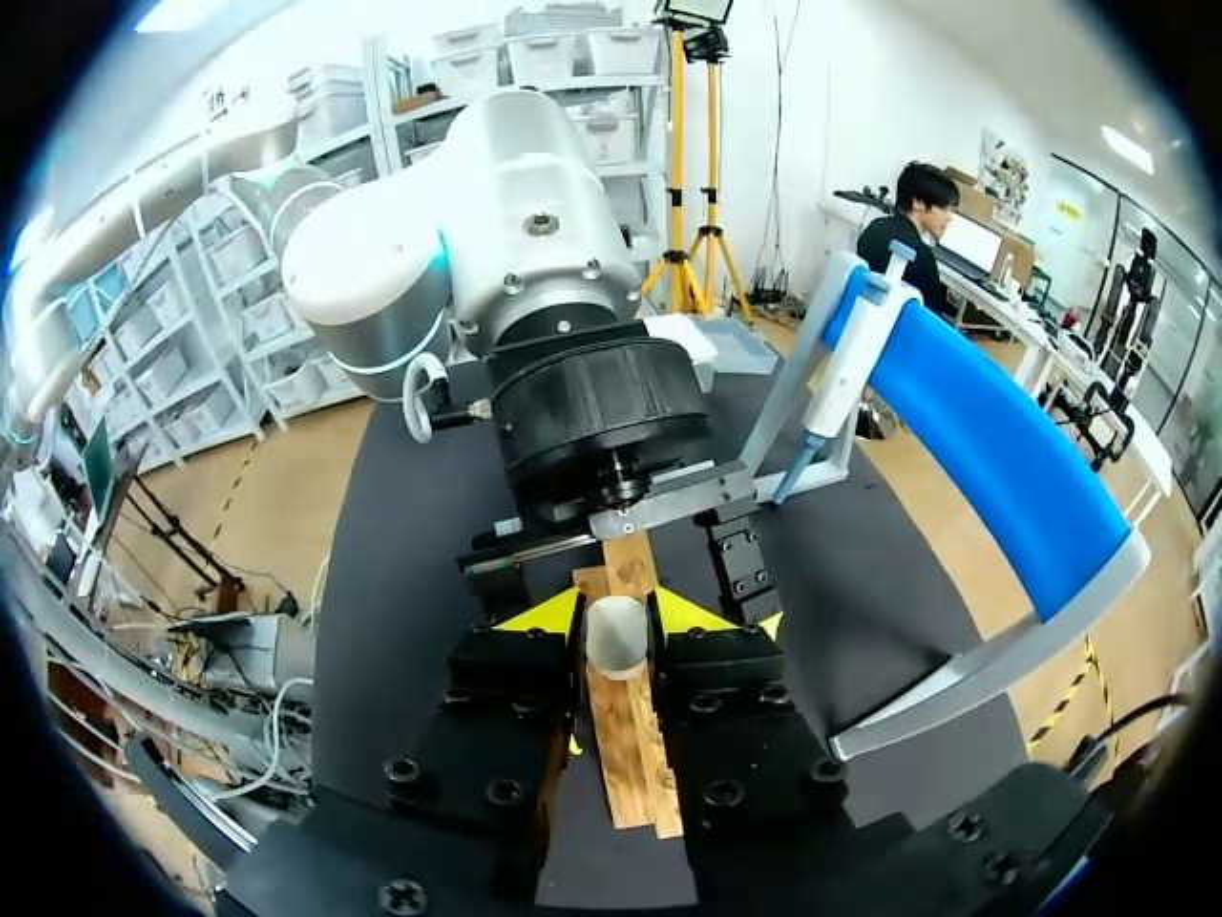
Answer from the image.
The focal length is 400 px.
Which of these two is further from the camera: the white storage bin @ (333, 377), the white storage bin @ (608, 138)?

the white storage bin @ (333, 377)

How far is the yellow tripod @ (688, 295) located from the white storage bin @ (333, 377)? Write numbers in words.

one thousand nine hundred two millimetres

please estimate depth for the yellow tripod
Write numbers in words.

one thousand eight hundred twenty-five millimetres

